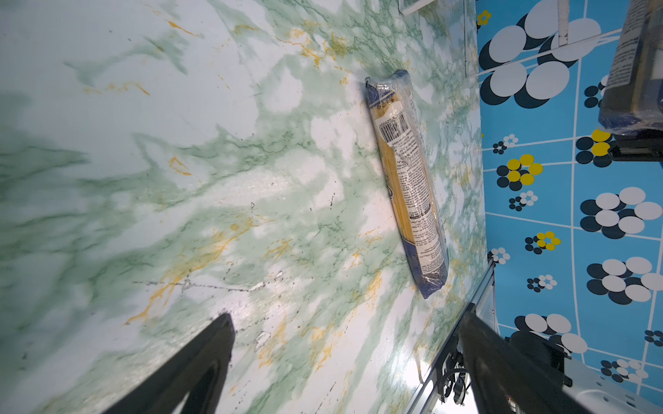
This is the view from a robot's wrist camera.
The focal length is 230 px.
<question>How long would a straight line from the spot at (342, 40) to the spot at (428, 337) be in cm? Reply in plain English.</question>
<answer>The Euclidean distance from the spot at (342, 40) to the spot at (428, 337) measures 39.4 centimeters.</answer>
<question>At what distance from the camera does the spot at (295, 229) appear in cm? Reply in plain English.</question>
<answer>The spot at (295, 229) has a depth from the camera of 18.3 centimeters.</answer>
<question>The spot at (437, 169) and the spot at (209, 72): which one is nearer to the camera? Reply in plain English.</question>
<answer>For the spot at (437, 169) versus the spot at (209, 72), closer to the camera is the spot at (209, 72).</answer>
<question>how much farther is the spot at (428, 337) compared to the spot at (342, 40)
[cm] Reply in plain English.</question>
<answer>Subtracting the depth of the spot at (342, 40) from that of the spot at (428, 337) gives 13.6 centimeters.</answer>
